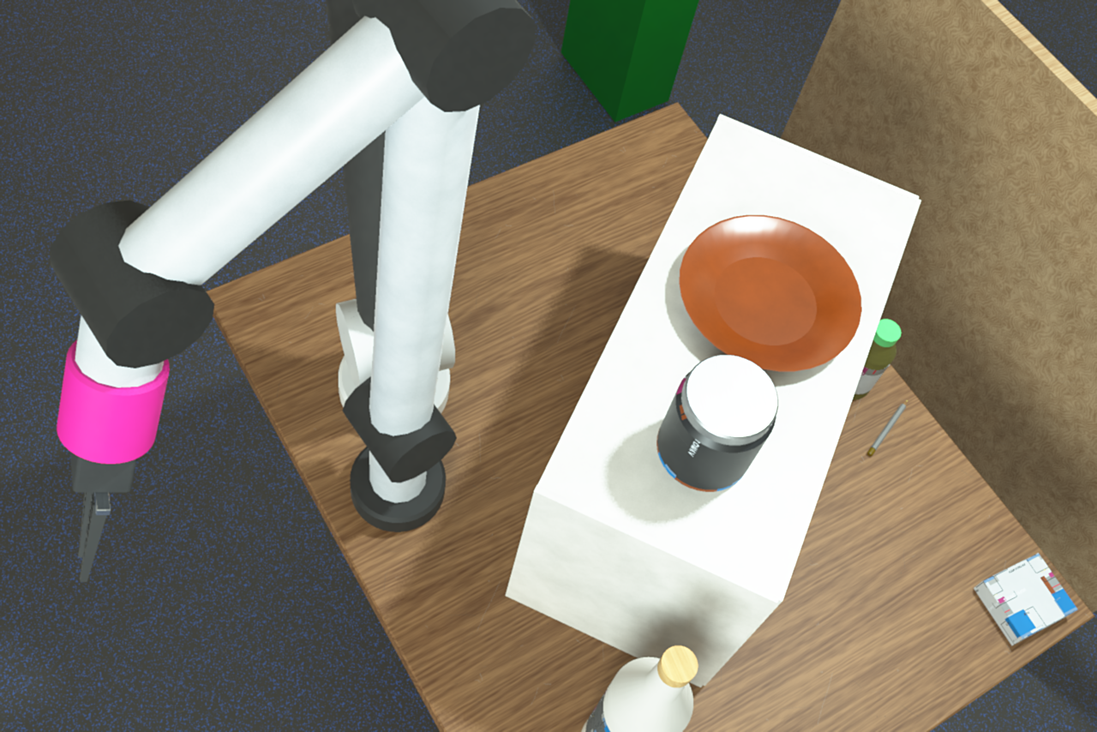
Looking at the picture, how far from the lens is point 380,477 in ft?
4.045

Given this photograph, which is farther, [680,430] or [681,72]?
[681,72]

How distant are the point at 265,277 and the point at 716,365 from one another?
0.669m

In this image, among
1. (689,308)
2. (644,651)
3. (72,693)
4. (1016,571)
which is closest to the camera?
(689,308)

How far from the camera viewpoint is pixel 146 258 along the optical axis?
0.783m

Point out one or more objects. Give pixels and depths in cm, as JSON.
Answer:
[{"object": "box", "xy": [1025, 598], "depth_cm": 131.7}, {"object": "pencil", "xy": [887, 429], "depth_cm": 142.8}]

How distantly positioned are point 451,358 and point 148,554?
2.954ft

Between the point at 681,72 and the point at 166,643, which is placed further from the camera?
the point at 681,72

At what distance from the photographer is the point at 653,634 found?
118.5 cm

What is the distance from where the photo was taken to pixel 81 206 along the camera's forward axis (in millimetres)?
2223

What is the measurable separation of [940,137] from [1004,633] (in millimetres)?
701

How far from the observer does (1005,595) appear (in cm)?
131.6

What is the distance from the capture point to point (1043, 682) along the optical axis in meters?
1.985

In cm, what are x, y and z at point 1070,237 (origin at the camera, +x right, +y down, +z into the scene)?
(67.4, -16.6, 151.8)

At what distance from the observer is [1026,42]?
4.776 feet

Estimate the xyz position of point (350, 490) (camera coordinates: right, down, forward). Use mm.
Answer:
(-216, 136, 1286)

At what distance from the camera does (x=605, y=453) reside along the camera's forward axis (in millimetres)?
1057

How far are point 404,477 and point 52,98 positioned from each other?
1574mm
